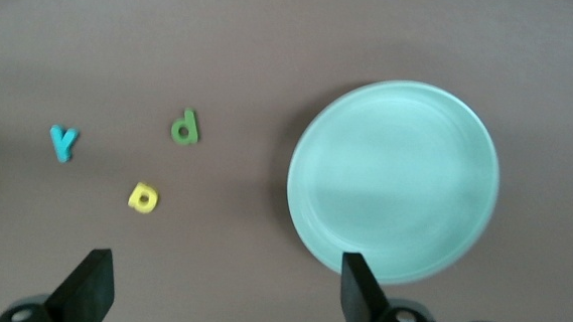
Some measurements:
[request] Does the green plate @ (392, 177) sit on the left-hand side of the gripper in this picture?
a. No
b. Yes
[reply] a
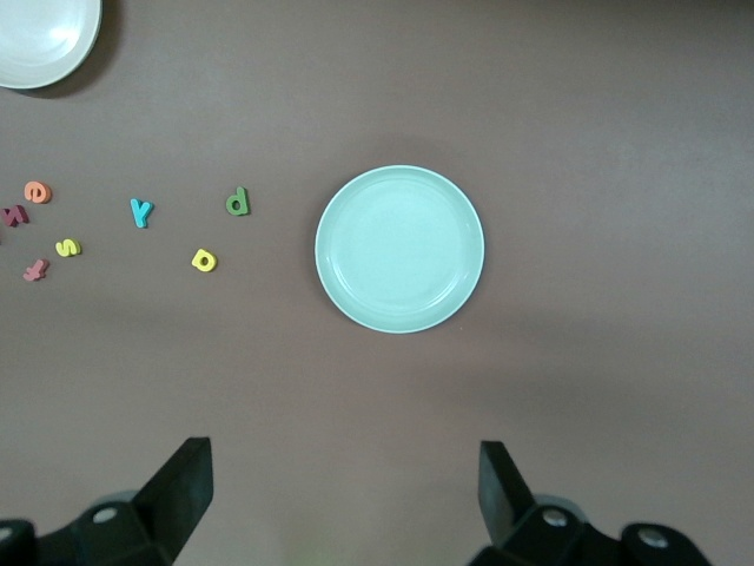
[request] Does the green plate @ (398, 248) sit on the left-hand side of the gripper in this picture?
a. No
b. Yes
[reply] a
